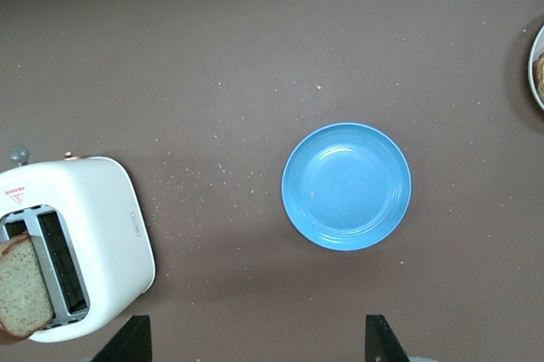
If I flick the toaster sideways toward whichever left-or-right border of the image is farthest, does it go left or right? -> right
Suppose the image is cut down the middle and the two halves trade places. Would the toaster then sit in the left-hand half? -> no
